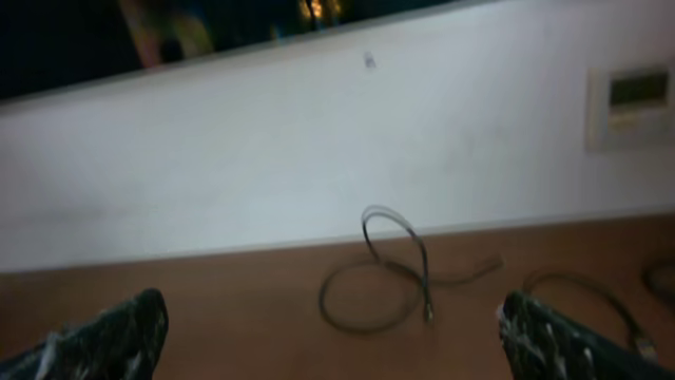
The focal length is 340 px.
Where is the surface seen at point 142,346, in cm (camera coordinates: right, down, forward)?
(-4.7, 3.9, 8.4)

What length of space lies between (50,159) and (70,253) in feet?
0.784

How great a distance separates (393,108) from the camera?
595 millimetres

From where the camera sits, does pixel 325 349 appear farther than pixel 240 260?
No

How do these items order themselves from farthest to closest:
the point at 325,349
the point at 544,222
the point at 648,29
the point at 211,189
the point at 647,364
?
1. the point at 211,189
2. the point at 544,222
3. the point at 648,29
4. the point at 325,349
5. the point at 647,364

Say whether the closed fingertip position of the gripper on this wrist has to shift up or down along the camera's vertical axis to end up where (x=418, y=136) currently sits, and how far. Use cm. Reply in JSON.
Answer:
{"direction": "up", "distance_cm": 12.6}

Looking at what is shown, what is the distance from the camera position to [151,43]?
2.035ft

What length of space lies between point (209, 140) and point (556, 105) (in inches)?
24.37

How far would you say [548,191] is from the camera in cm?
60.7

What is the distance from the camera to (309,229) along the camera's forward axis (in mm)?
705

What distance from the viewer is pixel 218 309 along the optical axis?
0.564 m

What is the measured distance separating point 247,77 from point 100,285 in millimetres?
537

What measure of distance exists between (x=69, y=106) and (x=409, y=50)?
67.6 centimetres

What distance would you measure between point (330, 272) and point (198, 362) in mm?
246

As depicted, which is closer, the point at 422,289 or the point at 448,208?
the point at 422,289

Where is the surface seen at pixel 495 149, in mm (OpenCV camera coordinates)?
(280, -68, 594)

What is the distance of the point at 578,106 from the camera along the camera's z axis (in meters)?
0.551

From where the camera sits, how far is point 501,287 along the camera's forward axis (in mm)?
492

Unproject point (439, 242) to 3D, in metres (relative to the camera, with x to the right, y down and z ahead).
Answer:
(0.195, 0.100, 0.637)

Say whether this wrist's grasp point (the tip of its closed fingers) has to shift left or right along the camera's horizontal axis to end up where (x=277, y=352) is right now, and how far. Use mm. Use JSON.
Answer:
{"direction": "left", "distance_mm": 75}

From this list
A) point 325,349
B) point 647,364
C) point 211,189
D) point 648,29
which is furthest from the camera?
point 211,189

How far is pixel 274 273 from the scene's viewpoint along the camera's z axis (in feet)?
2.092

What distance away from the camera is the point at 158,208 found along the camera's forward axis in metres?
0.740

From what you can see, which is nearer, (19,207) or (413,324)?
(413,324)

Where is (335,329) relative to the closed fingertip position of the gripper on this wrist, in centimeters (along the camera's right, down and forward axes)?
(0.2, 16.1, 37.9)

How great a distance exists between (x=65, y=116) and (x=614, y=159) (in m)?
1.036

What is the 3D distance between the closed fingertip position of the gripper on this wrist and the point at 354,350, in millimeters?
379
